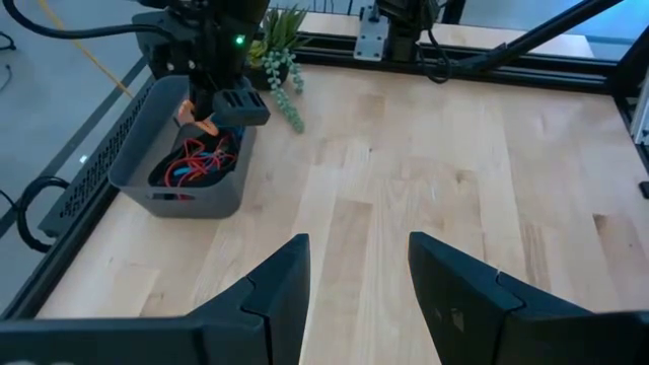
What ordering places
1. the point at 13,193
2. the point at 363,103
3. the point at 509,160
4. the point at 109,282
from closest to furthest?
the point at 109,282
the point at 509,160
the point at 363,103
the point at 13,193

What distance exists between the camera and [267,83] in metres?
0.539

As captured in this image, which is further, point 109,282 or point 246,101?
point 109,282

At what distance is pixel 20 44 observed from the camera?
2160 millimetres

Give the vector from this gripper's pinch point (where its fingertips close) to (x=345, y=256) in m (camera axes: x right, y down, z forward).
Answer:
(0.012, 0.064, 0.282)

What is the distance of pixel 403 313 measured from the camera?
1.156ft

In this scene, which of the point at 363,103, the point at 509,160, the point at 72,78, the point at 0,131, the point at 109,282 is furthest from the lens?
the point at 72,78

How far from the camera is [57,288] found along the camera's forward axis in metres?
0.373

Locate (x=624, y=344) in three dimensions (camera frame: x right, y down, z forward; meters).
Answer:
(0.033, 0.018, 0.037)

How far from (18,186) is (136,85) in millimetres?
769

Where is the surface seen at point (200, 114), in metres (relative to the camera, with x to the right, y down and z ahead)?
(-0.157, -0.089, 0.405)

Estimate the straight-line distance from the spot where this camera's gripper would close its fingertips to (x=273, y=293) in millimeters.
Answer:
49

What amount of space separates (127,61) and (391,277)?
90.27 inches

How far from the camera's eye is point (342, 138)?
0.500 m

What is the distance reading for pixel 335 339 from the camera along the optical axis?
339 mm

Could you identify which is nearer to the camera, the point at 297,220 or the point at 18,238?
the point at 297,220

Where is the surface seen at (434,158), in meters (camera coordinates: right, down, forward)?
(0.155, -0.039, 0.474)

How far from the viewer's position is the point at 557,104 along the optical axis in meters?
0.534

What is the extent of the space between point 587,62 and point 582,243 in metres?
0.360

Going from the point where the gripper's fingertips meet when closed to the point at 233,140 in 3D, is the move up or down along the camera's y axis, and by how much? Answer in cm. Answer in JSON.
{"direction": "up", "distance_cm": 8.2}

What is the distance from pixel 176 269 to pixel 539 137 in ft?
1.770

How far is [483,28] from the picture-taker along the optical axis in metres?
0.656

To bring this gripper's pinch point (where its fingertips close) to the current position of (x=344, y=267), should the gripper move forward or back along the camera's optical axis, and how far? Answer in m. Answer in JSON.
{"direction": "forward", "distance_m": 0.274}

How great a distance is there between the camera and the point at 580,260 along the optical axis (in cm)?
38.2

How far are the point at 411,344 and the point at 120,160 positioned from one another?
387 millimetres

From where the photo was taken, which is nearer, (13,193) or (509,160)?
(509,160)

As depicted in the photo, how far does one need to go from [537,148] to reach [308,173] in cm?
34.0
